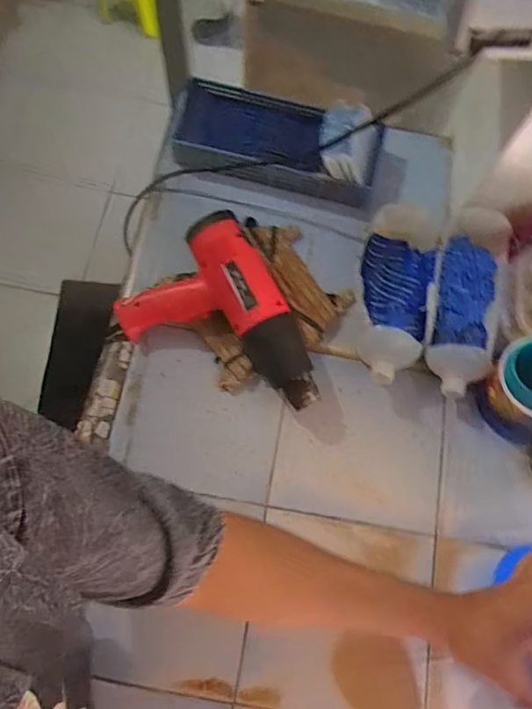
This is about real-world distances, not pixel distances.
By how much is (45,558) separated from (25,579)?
0.067ft

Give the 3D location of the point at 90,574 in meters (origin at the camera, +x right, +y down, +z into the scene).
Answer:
(-0.115, 0.145, 0.336)

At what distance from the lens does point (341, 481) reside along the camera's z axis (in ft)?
1.970

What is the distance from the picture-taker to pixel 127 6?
1.659 metres

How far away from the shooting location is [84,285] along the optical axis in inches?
63.09

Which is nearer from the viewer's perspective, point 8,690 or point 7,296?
point 8,690

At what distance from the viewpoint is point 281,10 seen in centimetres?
78.7

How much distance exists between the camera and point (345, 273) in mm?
717

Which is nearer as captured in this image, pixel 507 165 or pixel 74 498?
pixel 74 498

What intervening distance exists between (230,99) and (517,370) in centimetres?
53.1

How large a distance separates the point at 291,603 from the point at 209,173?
54.9cm

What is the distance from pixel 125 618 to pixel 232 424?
0.241 meters

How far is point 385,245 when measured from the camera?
27.49 inches

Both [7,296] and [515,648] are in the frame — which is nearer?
[515,648]

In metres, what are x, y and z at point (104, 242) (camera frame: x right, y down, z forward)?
(-0.594, -0.411, 1.875)

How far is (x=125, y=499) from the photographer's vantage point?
1.180ft

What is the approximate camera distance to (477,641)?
435mm

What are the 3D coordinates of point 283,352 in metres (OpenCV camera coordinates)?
(0.021, -0.003, 0.585)

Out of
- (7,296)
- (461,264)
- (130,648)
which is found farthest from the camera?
(7,296)

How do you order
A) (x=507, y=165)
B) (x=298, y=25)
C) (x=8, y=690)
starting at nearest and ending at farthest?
(x=8, y=690) → (x=507, y=165) → (x=298, y=25)

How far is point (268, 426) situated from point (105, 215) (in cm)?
143.4

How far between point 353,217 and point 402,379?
0.242m

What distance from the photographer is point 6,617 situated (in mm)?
274
